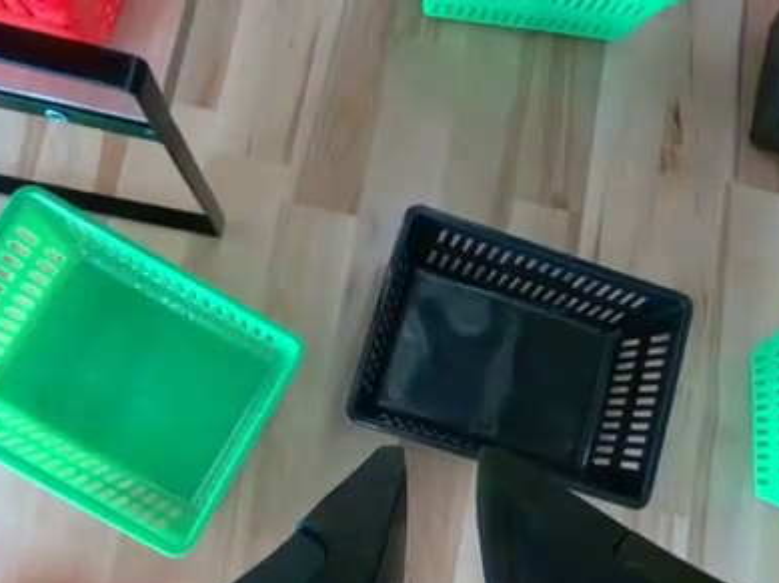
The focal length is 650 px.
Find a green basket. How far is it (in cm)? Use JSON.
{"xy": [89, 367], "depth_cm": 34.4}
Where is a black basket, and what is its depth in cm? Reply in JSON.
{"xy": [523, 349], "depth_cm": 37.5}
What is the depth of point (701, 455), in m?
0.38
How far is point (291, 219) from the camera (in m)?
0.37
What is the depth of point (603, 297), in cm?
34.9
